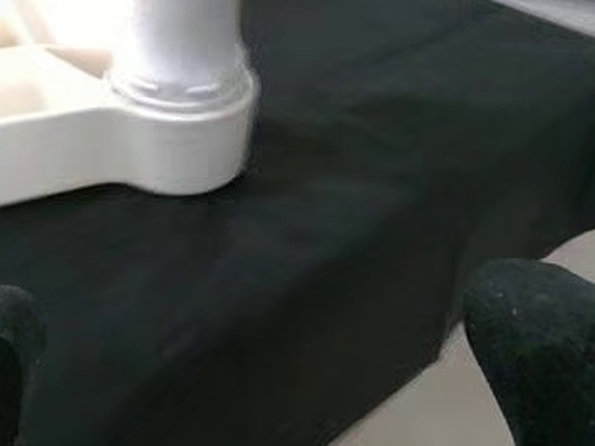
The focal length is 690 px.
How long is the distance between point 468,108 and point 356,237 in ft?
0.392

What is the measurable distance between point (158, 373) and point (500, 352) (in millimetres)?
123

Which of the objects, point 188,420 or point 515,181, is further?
point 515,181

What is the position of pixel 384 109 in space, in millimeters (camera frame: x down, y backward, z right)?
(-52, -323, 39)

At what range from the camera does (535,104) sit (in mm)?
358

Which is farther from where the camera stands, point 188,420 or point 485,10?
point 485,10

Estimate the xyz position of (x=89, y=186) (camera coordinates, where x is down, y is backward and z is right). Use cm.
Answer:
(-1.3, -24.5, -7.7)

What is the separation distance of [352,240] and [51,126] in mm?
114

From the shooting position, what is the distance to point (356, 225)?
25.9 centimetres

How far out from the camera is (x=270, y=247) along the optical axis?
24.1 cm

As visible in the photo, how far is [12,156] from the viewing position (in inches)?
8.52

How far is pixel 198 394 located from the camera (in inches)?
8.26

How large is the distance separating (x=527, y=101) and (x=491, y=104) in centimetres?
2.3

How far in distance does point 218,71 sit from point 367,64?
13.9 cm

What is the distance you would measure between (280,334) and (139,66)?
0.103 m

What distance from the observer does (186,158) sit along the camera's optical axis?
0.241 metres

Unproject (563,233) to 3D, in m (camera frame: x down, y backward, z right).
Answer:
(0.007, -0.425, 0.156)

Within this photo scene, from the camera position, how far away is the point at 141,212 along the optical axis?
24.1 cm

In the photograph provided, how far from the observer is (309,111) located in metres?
0.310

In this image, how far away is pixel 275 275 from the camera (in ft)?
0.761
